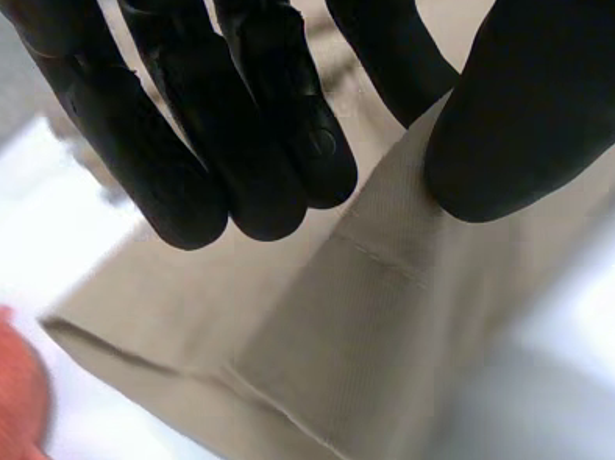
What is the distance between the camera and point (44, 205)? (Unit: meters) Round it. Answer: 0.48 m
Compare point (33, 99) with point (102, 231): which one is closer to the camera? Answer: point (102, 231)
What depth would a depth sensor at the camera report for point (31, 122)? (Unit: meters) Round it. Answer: 0.63 m
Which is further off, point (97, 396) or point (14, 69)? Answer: point (14, 69)
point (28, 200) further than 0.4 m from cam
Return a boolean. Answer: true
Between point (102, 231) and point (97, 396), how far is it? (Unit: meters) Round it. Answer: 0.15 m
